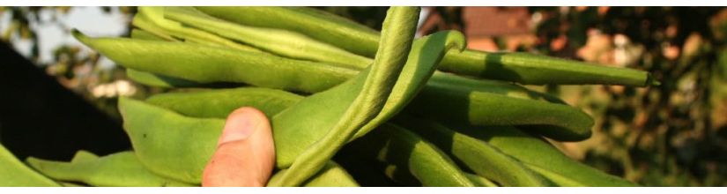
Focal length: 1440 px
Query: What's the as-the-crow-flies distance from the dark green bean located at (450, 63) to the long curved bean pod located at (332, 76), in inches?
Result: Around 2.0 in
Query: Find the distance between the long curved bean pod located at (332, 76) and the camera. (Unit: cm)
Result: Around 48.5 cm
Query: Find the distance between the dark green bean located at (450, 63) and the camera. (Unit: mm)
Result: Around 515 mm
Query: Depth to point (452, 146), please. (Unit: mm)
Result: Around 488 mm
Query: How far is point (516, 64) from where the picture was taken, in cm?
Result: Around 51.9 cm
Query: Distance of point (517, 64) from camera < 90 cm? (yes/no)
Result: Yes
